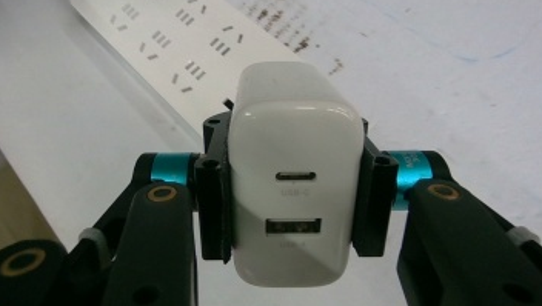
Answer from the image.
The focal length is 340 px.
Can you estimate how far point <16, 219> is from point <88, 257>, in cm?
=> around 48.1 centimetres
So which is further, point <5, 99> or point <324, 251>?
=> point <5, 99>
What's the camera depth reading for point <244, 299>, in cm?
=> around 21.9 centimetres
